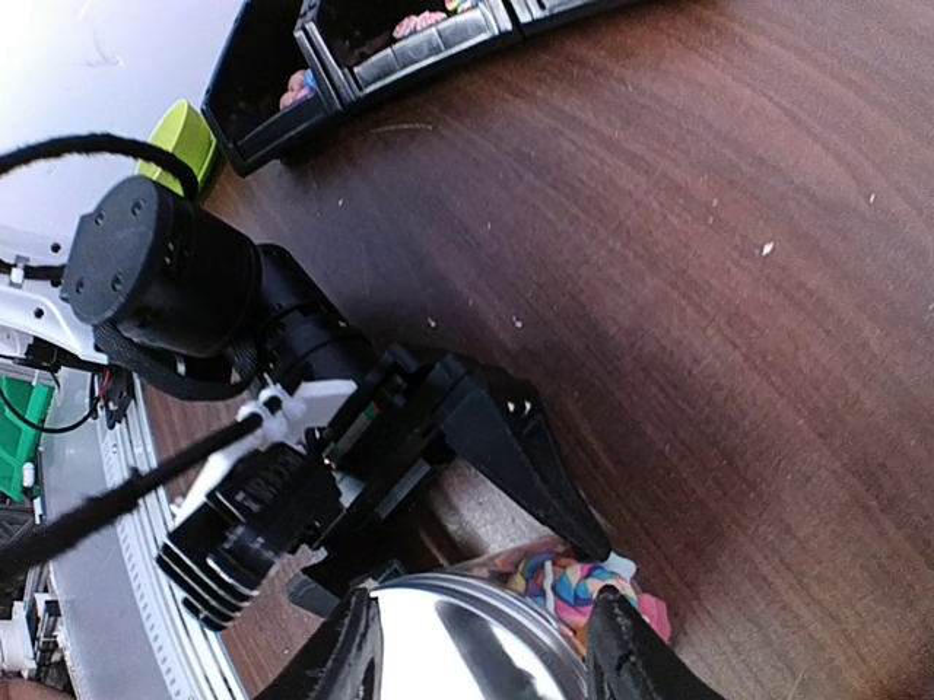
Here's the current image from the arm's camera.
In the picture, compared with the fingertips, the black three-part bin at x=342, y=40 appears higher.
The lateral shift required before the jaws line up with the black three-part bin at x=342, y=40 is 9 centimeters left.
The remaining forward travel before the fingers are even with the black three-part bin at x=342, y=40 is 26 centimeters.
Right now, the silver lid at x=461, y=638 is 2 centimeters from the gripper tips.
